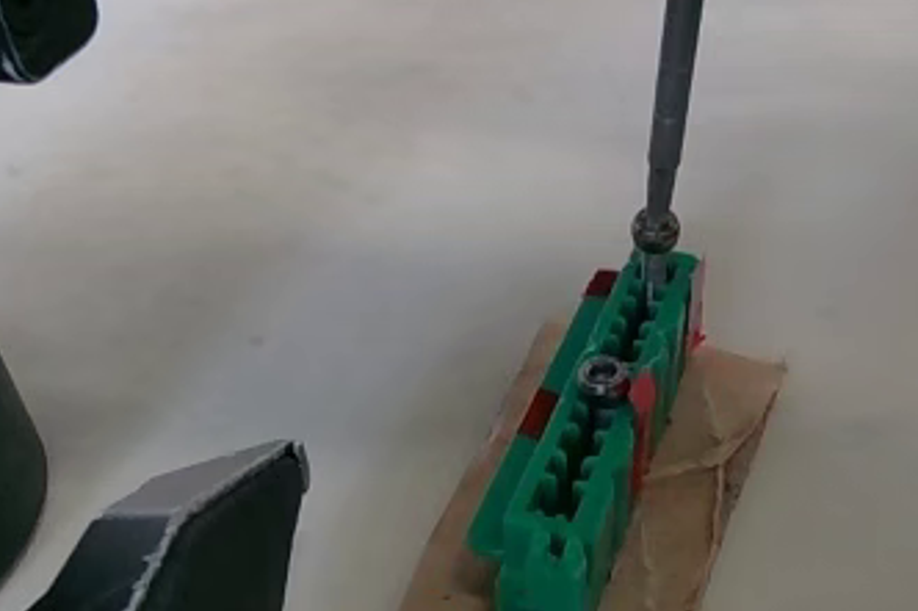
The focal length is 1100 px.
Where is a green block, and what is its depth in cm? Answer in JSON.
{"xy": [554, 510], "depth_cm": 10.1}
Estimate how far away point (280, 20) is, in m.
0.209
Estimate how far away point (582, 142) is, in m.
0.175
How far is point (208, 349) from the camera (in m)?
0.137
